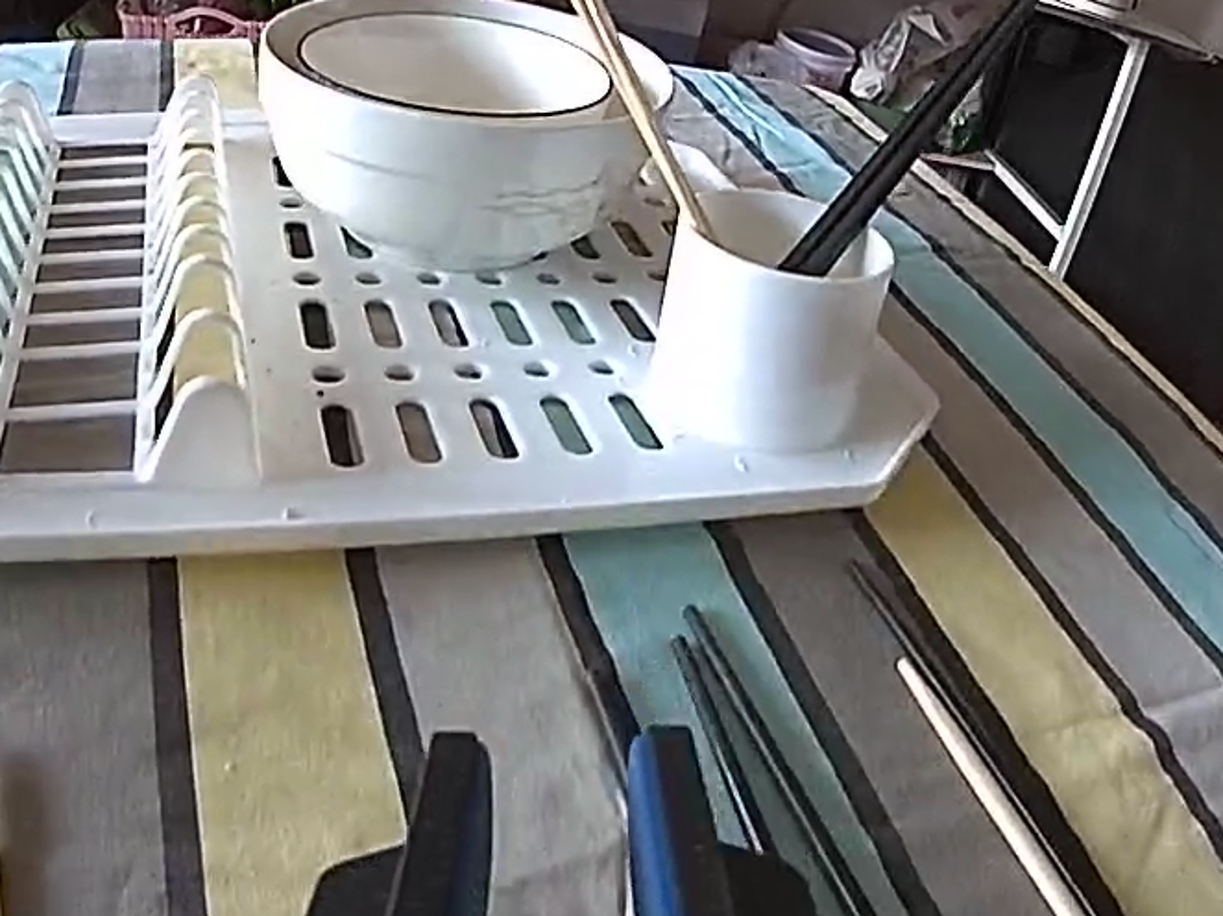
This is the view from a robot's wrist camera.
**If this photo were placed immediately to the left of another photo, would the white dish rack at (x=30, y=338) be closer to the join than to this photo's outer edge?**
No

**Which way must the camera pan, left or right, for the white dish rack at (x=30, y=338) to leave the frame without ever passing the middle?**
Right

